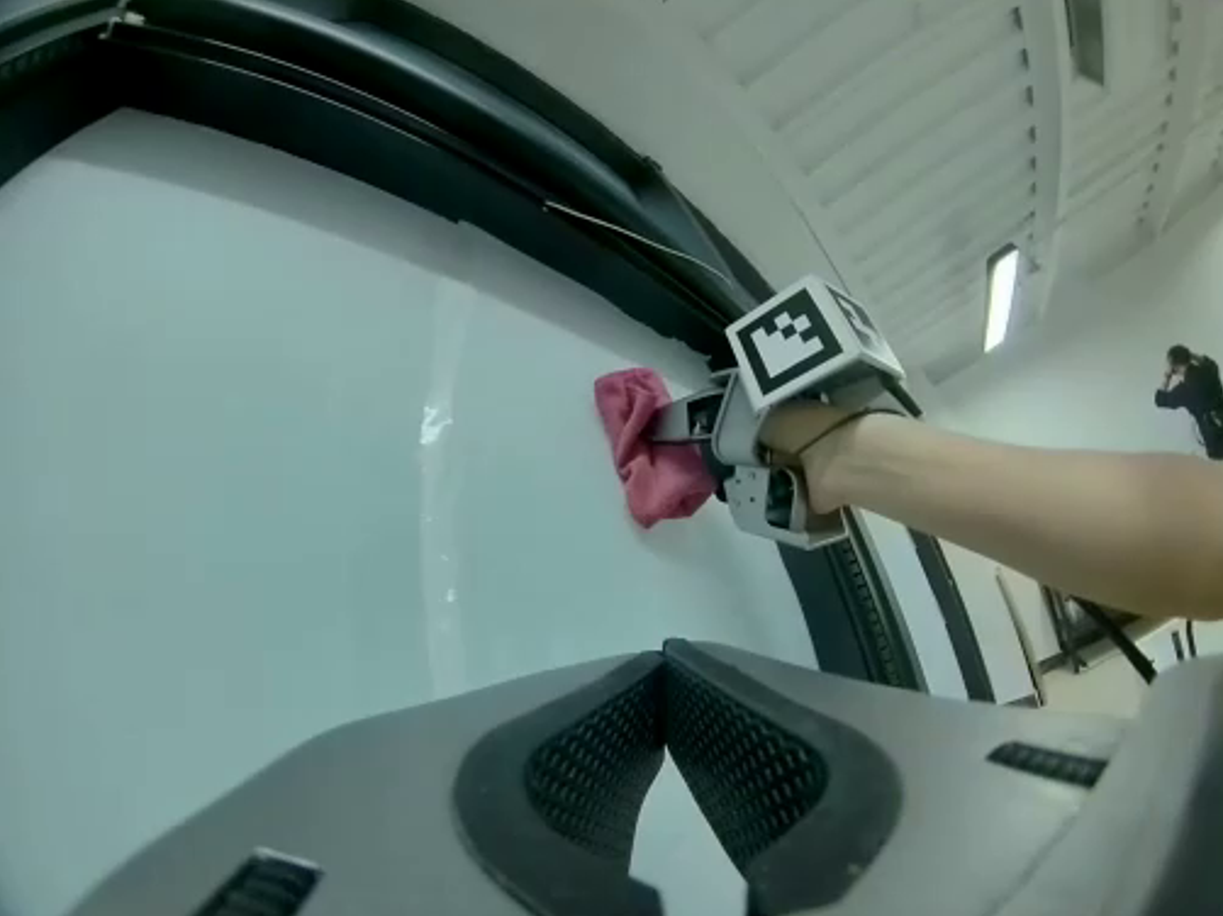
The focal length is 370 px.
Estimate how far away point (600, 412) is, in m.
0.321
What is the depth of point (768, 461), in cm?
22.0
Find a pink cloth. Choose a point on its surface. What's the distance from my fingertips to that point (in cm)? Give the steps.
Where the fingertips would meet: pixel (682, 638), depth ≈ 11.0 cm
Pink cloth: pixel (666, 481), depth ≈ 29.7 cm
Forward = object depth - fingertip depth = 29.7 - 11.0 = 18.7 cm
Right of the fingertips ≈ -0.1 cm
Down from the fingertips ≈ -4.4 cm
Distance = sqrt(forward^2 + right^2 + down^2) = sqrt(18.7^2 + (-0.1)^2 + (-4.4)^2) = 19.2 cm
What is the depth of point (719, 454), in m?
0.227
